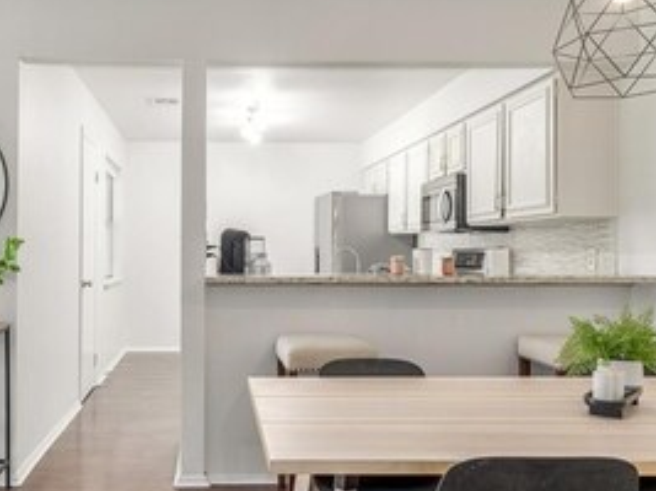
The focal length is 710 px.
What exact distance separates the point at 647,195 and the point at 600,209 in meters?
0.24

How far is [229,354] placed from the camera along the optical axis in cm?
362

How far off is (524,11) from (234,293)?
205cm

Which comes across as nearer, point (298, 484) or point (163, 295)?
point (298, 484)

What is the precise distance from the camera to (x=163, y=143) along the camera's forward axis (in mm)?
7915

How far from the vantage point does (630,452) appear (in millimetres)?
1694

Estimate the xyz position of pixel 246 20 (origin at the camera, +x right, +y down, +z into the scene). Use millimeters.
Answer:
(-428, -1135, 3585)

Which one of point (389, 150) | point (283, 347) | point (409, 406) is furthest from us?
point (389, 150)

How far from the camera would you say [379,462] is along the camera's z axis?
1.52m

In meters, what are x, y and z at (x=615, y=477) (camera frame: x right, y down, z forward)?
(0.54, 0.45, 1.48)

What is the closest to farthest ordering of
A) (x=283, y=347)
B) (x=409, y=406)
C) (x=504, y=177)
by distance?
(x=409, y=406) → (x=283, y=347) → (x=504, y=177)

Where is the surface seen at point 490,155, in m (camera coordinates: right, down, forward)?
(0.96, -0.55, 4.64)

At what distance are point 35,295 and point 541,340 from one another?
2674mm

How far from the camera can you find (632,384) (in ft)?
7.14

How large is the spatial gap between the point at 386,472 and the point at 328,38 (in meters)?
2.63

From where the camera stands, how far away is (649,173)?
385 cm

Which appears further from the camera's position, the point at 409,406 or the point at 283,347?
the point at 283,347

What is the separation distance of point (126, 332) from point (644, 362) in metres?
6.49

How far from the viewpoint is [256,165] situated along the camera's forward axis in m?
8.36

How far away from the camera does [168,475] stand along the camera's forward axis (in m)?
3.72

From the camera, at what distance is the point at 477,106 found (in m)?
5.00

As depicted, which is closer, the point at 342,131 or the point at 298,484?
the point at 298,484

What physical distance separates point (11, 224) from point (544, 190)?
2787mm
